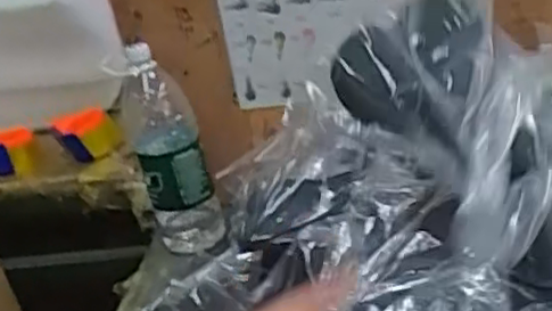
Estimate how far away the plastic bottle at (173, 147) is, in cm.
117.9
